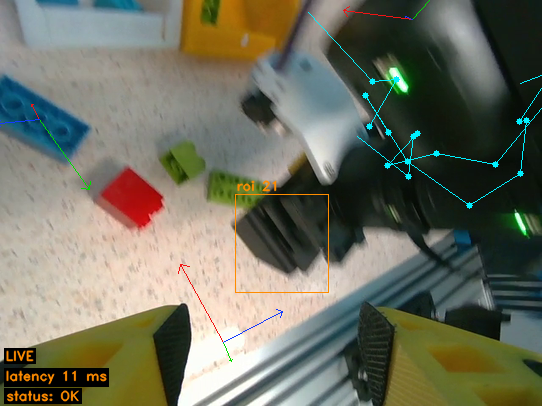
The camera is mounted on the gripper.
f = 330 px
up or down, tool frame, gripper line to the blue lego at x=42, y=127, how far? 0.5in up
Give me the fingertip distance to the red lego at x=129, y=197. roughly 7.9in
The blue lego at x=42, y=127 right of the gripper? no
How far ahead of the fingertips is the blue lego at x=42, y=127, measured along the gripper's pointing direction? roughly 6.5in
